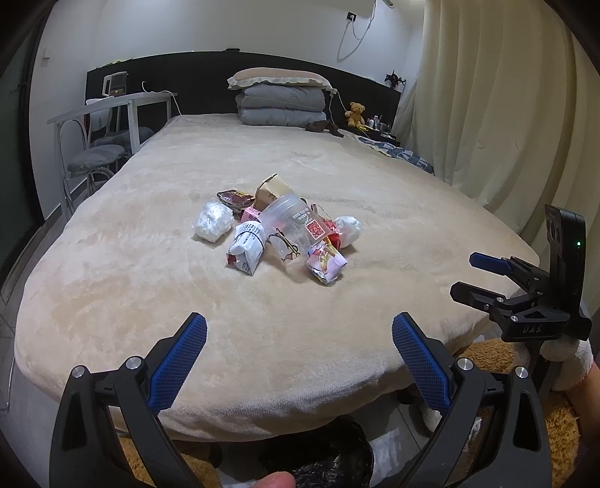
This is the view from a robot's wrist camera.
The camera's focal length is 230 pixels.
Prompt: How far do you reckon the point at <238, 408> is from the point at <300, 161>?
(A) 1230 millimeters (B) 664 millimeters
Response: B

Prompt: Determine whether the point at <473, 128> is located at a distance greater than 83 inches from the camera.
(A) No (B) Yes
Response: A

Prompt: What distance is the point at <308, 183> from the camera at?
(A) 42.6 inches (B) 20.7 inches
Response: B

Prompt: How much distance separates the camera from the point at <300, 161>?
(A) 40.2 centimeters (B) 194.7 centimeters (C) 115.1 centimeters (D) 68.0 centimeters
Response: D

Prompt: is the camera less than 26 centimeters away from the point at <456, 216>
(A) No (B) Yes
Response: A

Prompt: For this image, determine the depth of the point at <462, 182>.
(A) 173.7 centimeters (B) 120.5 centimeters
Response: B

